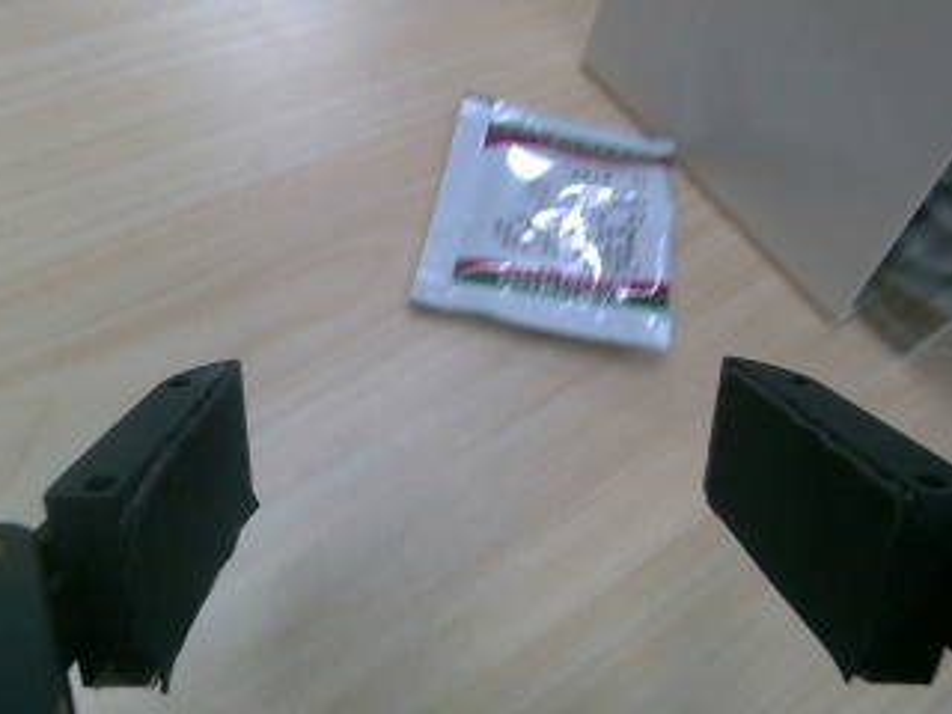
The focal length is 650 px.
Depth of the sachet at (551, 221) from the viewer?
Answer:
~0.187 m
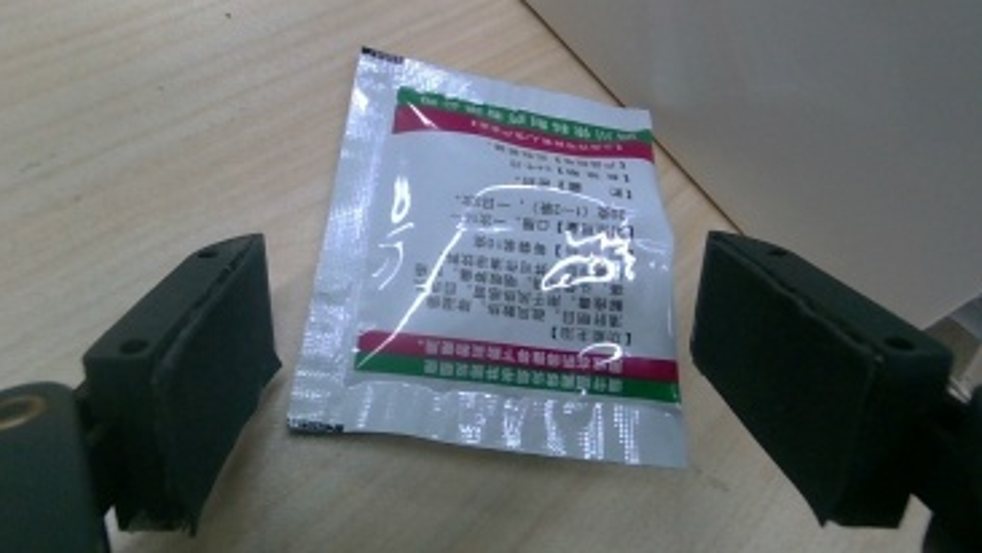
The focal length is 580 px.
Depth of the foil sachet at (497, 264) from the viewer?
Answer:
~0.111 m
